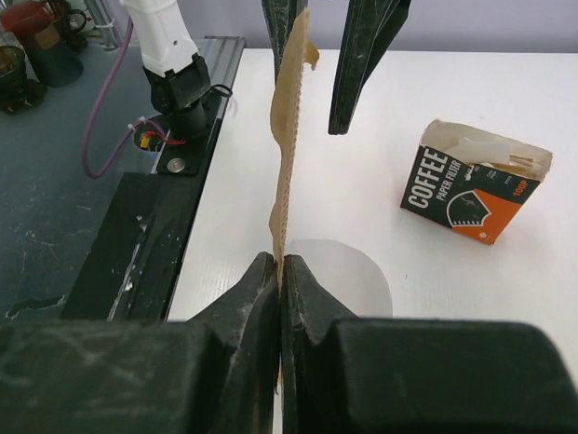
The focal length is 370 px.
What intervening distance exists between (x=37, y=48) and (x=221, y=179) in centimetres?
48.1

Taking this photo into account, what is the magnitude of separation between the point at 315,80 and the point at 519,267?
0.474 meters

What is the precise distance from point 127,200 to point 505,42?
783mm

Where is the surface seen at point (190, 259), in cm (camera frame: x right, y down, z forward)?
(-13.6, 5.8, 50.4)

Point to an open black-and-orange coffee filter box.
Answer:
(475, 187)

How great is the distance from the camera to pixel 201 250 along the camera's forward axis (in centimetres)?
51.1

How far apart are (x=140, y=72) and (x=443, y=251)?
67.0 cm

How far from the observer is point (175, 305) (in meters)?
0.470

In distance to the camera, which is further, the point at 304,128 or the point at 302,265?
the point at 304,128

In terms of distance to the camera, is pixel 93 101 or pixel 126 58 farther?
pixel 126 58

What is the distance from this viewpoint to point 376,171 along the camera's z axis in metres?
0.573

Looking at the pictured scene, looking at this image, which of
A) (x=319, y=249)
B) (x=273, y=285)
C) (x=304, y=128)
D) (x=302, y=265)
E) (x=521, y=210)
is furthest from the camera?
(x=304, y=128)

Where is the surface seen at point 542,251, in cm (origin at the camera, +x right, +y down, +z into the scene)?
(33.8, 4.7, 48.6)

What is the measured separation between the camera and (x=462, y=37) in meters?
0.734

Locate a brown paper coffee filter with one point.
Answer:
(287,107)

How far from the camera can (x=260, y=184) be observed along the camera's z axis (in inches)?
22.46

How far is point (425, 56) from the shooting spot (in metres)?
0.730

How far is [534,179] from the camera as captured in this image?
39.2 cm

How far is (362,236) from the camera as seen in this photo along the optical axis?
512mm
